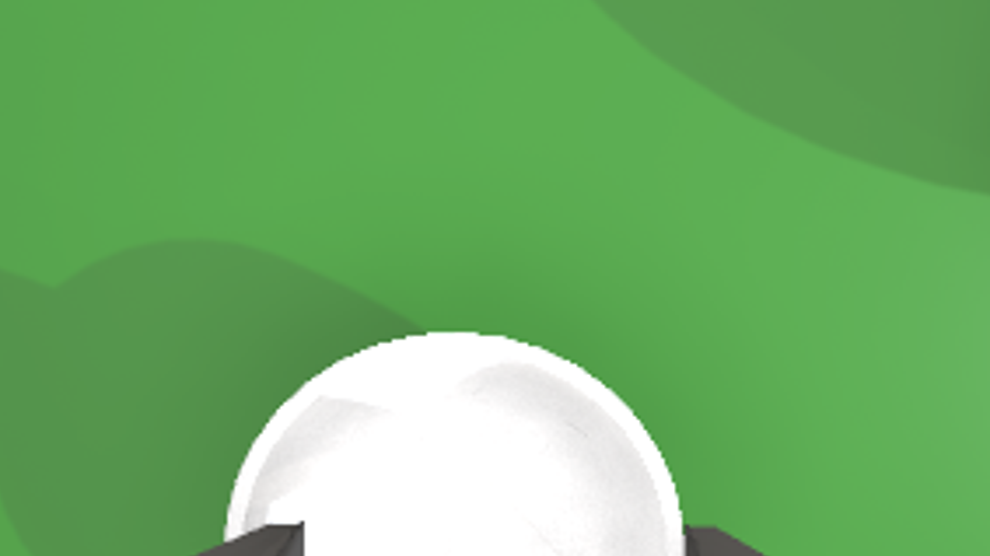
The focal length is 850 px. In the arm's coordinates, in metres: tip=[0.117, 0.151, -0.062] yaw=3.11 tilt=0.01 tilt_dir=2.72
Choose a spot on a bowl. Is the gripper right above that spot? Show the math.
Bowl: pixel (463, 540)
Where the gripper would land: (500, 507)
Offset right in the image ~ -0.008 m
Offset up in the image ~ -0.007 m
Image right, in the arm's axes = (cos(yaw), sin(yaw)) = (cos(3.11), sin(3.11)) = (-1.000, 0.032)
Image up, in the arm's axes = (-sin(yaw), cos(yaw)) = (-0.032, -1.000)
Move = offset right * image right + offset up * image up = -0.008 * (-1.000, 0.032) + (-0.007) * (-0.032, -1.000) = (0.008, 0.007) m
Goal = tip + move = (0.117, 0.151) + (0.008, 0.007) = (0.125, 0.158) m
Distance to move = sqrt(0.008**2 + 0.007**2) = 0.011 m
Lined up (within 0.02 m)? 0.011 < 0.02, so yes
